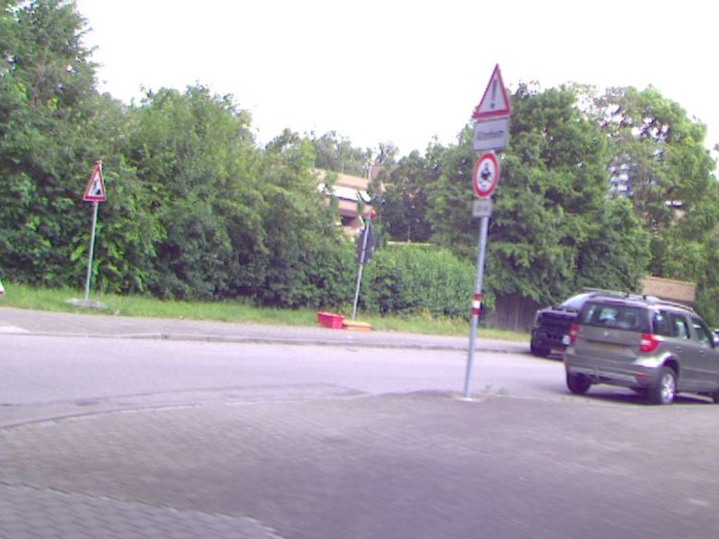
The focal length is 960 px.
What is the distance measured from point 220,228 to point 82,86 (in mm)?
4670

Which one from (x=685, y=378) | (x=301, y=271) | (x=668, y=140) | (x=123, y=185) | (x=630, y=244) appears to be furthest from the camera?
(x=668, y=140)

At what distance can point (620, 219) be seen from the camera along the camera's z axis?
1487 inches

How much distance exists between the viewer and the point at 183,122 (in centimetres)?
2748

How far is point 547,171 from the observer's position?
37.1m

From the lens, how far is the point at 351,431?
366 inches

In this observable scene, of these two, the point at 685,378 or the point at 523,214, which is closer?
the point at 685,378

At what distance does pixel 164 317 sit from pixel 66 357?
7.69 metres

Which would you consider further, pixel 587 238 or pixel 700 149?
pixel 700 149

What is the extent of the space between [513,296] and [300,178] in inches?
552

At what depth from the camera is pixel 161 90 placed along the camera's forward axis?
28744mm

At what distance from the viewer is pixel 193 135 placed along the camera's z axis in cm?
2439

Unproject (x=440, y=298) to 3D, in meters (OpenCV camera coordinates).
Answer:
(2.82, 0.95, 32.65)

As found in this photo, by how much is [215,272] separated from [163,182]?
276 centimetres

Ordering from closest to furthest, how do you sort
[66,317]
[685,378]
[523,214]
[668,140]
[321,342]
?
[685,378]
[66,317]
[321,342]
[523,214]
[668,140]

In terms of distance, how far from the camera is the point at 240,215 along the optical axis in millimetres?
24980

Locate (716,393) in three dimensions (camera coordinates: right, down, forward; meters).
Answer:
(6.48, 2.18, 17.00)

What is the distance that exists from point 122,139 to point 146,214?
1779 millimetres

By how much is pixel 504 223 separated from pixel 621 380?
2138cm

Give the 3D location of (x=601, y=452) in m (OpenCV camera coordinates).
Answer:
(2.30, 1.67, 8.93)

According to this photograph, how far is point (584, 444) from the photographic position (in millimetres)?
9318

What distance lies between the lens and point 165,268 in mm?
24711

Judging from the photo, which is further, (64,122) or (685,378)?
(64,122)
